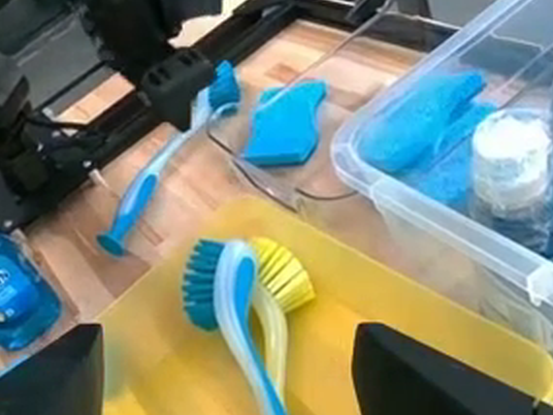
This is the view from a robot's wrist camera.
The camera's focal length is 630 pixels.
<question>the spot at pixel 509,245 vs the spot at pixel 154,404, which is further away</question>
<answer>the spot at pixel 154,404</answer>
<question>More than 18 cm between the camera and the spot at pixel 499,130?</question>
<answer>yes</answer>
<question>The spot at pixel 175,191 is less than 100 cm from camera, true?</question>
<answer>yes</answer>
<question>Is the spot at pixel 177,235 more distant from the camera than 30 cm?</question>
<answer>yes</answer>
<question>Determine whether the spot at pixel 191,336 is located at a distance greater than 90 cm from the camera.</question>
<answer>no</answer>
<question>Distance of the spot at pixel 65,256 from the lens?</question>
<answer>61.2 cm</answer>
